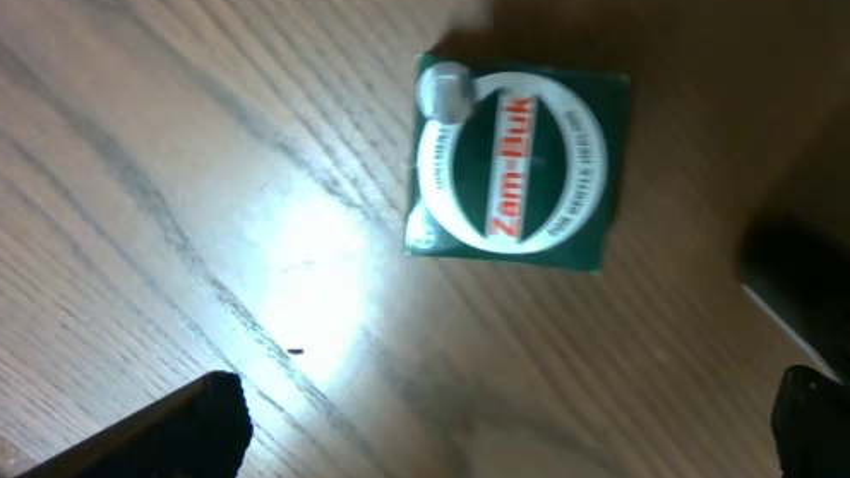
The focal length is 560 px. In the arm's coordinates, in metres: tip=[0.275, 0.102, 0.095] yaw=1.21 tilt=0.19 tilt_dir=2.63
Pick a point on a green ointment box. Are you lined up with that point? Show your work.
Green ointment box: pixel (514, 180)
Spot straight below the gripper: (486, 242)
Gap right in the image ≈ 0.009 m
Gap up in the image ≈ 0.019 m
Image right, in the arm's axes = (cos(yaw), sin(yaw)) = (cos(1.21), sin(1.21)) = (0.353, 0.936)
Image up, in the arm's axes = (-sin(yaw), cos(yaw)) = (-0.936, 0.353)
Move = gap right × image right + gap up × image up = 0.009 × (0.353, 0.936) + 0.019 × (-0.936, 0.353) = (-0.015, 0.015) m
Target = tip + move = (0.275, 0.102) + (-0.015, 0.015) = (0.260, 0.117) m
Length of the move = √((-0.015)² + 0.015²) = 0.021 m
Lined up (within 0.02 m)? 0.021 ≥ 0.02, so no
